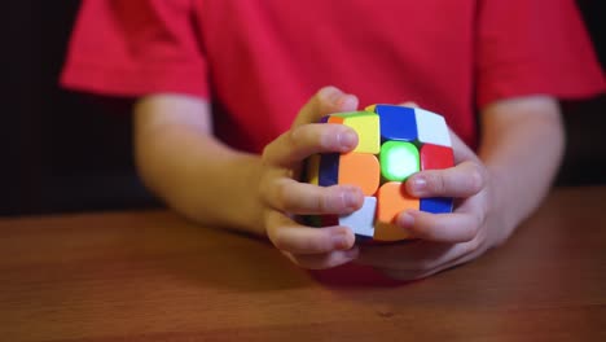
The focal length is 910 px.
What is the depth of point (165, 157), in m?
0.55
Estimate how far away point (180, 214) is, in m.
0.55
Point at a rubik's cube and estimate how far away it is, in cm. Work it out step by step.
Location: (383, 166)
Opposite edges: (324, 226), (429, 112)
Apparent span = sqrt((429 - 324)^2 + (226 - 112)^2) = 155 px
Actual span: about 6.6 cm
Depth = focal length * actual span / apparent span = 910 * 6.6 / 155 = 38.7 cm
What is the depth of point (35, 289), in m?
0.44
